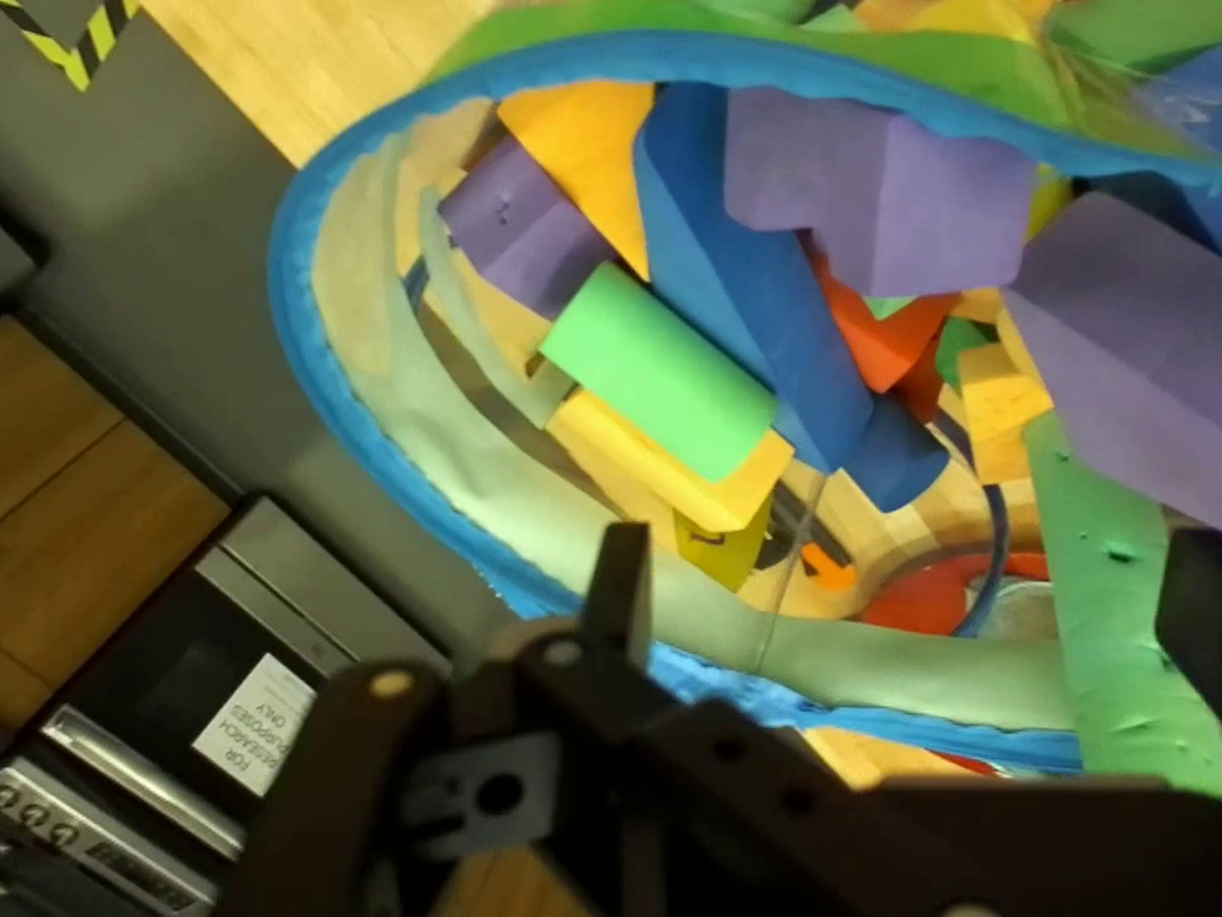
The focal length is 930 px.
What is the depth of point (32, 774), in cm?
205.3
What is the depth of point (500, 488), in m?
0.327
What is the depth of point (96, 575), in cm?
216.4
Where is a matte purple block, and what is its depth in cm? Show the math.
Position in the image: (536, 250)
Endpoints: (480, 271), (564, 197)
Span in pixels = √((564 - 480)² + (271 - 197)²) = 112 px
Real span ≈ 3.5 cm
Distance = focal length × real span / span in pixels = 930 × 3.5 / 112 = 29.1 cm
